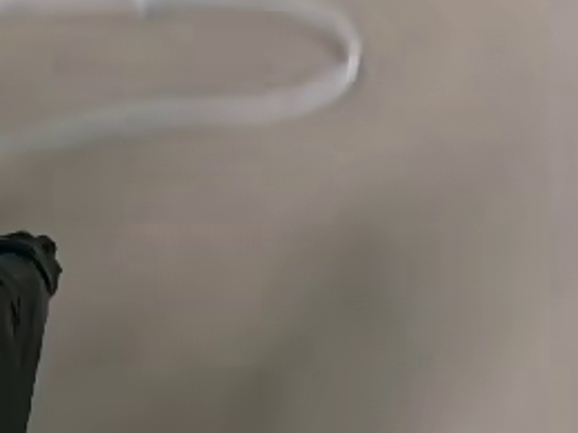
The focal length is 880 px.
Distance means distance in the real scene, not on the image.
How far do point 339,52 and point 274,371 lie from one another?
82 mm

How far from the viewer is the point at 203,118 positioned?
0.176m

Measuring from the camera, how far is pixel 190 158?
0.169 metres

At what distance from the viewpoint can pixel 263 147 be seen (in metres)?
0.174

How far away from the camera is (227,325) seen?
0.479 ft

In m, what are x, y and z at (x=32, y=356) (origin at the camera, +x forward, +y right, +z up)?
(0.094, -0.028, -0.015)

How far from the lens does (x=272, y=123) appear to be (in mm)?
179

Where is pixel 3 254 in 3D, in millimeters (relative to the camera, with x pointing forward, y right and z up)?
(92, -30, -4)

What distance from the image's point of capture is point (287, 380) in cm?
14.3

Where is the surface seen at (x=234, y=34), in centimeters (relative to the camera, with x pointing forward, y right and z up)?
(19.3, -1.2, 4.1)

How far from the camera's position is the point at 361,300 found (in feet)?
0.506

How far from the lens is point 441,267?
16.1 cm

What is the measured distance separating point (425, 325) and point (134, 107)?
2.81 inches

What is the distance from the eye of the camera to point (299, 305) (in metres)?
0.152
